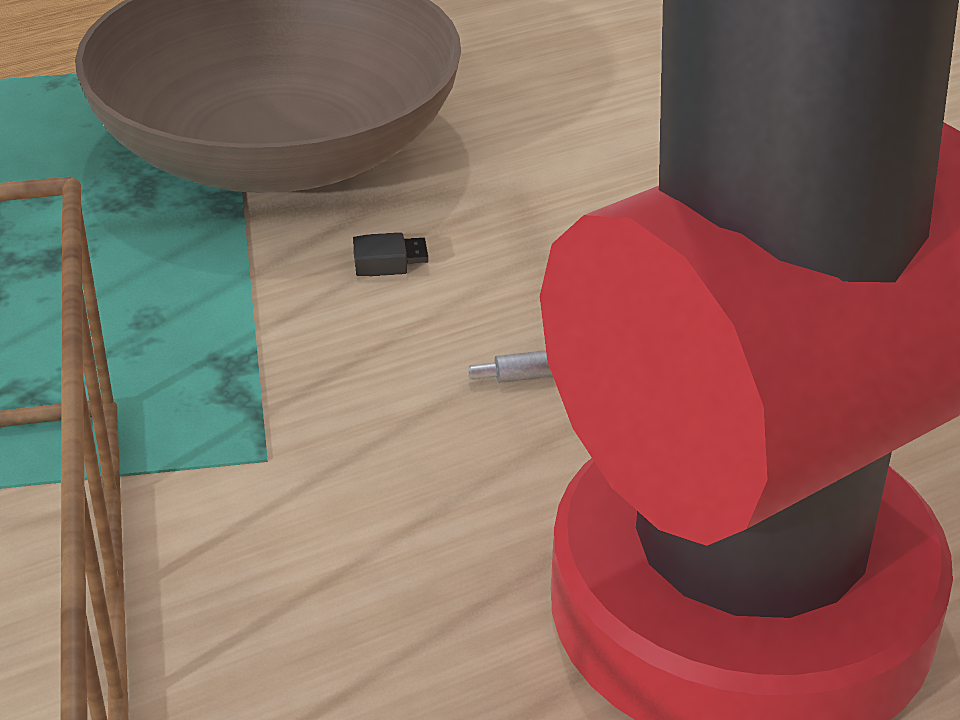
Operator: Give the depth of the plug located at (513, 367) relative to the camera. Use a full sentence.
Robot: The plug located at (513, 367) has a depth from the camera of 61.7 centimeters.
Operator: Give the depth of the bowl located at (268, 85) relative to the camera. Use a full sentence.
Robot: The bowl located at (268, 85) has a depth from the camera of 78.5 centimeters.
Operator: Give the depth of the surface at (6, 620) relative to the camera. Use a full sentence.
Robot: The surface at (6, 620) has a depth from the camera of 52.8 centimeters.
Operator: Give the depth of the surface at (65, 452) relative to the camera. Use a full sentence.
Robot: The surface at (65, 452) has a depth from the camera of 43.7 centimeters.
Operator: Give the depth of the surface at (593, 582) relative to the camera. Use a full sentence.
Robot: The surface at (593, 582) has a depth from the camera of 49.5 centimeters.
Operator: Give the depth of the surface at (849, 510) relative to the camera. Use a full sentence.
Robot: The surface at (849, 510) has a depth from the camera of 46.5 centimeters.
